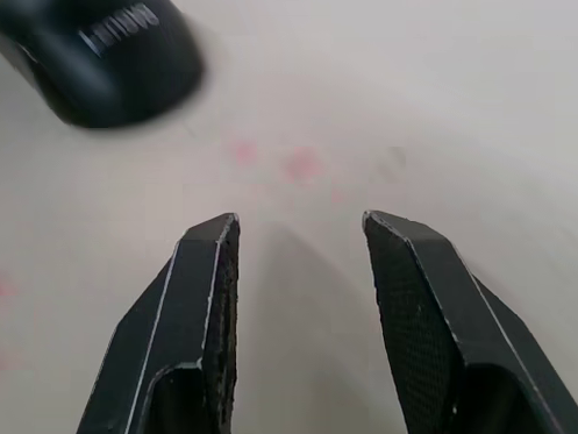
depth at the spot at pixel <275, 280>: 4.4 in.
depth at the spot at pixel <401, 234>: 3.1 in.
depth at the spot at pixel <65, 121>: 6.2 in.
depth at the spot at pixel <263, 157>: 5.8 in.
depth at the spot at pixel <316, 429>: 2.6 in.
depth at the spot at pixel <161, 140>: 6.0 in.
